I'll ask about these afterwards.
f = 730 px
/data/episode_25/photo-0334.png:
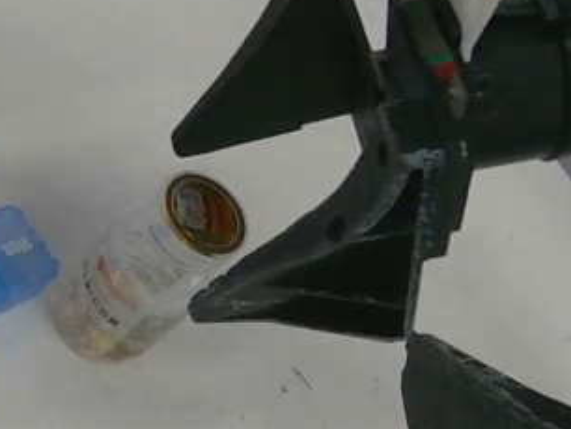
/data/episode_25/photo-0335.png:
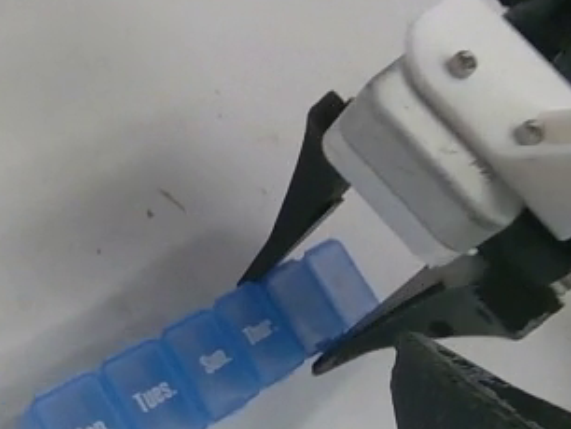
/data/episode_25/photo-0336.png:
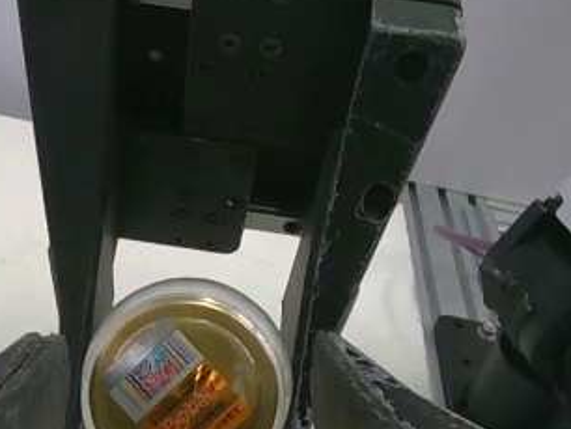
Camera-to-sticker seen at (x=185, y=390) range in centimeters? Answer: 14.0
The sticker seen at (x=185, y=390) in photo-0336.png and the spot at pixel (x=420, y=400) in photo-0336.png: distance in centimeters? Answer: 5.1
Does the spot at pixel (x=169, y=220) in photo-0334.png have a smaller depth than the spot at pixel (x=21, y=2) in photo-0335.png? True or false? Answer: true
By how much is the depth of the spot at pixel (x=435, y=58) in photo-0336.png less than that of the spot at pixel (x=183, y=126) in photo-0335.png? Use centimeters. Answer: 20.3
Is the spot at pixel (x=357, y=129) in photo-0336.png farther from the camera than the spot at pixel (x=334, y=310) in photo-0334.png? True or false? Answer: false
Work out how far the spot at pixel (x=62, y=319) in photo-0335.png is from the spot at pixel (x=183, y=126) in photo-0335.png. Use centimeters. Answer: 13.4
